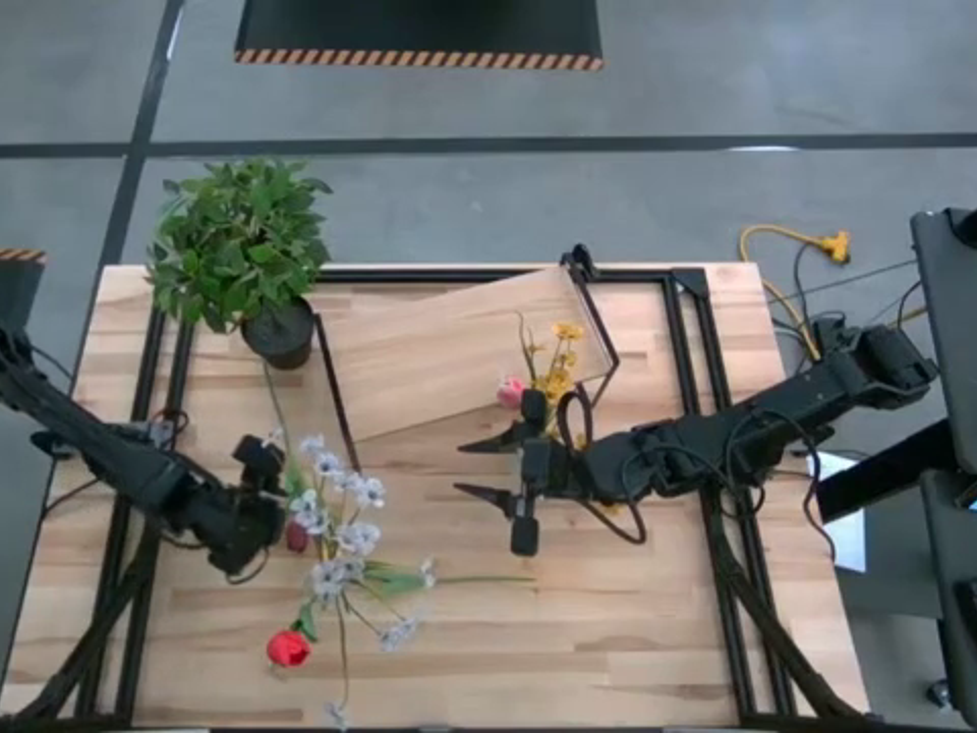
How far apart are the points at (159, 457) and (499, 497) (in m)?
0.392
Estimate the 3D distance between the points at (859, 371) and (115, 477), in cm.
80.0
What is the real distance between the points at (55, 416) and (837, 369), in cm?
82.3
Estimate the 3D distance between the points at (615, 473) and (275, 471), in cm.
46.4
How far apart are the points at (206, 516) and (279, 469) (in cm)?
15.4
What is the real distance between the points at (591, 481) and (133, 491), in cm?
51.2
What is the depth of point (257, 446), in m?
0.895
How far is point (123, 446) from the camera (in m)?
0.733
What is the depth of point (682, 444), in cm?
70.1
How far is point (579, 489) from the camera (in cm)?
71.0
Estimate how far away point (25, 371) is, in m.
0.690
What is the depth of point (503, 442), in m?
0.757
